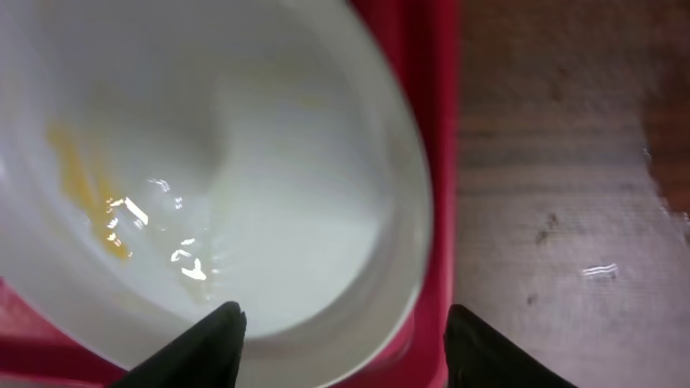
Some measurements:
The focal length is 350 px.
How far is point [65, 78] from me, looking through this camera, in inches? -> 5.5in
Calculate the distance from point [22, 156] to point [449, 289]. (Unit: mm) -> 191mm
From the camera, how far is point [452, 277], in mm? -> 136mm
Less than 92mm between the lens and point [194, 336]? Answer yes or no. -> Yes
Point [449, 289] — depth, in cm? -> 13.1cm
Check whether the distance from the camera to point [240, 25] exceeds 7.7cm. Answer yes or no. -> Yes
